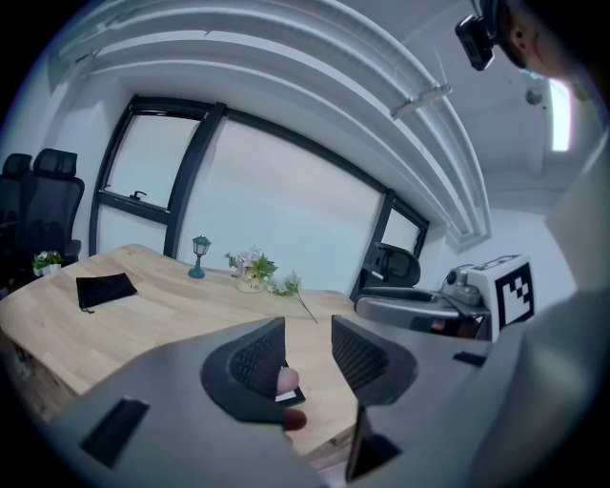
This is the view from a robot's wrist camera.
**Question:** Need depth of point 337,191 from the camera. I need it in centimetres. Reply in plain English.
**Answer:** I'd estimate 118.8 cm.

**Question:** So how far away from us is point 292,291 in this picture in centimetres? Reply in plain English.
**Answer:** Around 69.0 cm.

**Question:** Report the depth value at point 253,144. I need it in centimetres. Reply in plain English.
**Answer:** Its depth is about 89.7 cm.

**Question:** Is point 361,279 nearer to the point the photo was taken from than point 277,262?
**Answer:** Yes.

**Question:** Range to point 234,138 in centimetres? Reply in plain English.
**Answer:** 84.3 cm or so.

**Question:** Could you tell me how far apart point 361,279 and point 253,144 really are in centimetres? Reply in plain English.
**Answer:** Best guess: 124.8 cm.

**Question:** Kindly provide the distance between point 335,294 and point 234,138. I need it in centimetres. Reply in plain English.
**Answer:** Best guess: 133.3 cm.

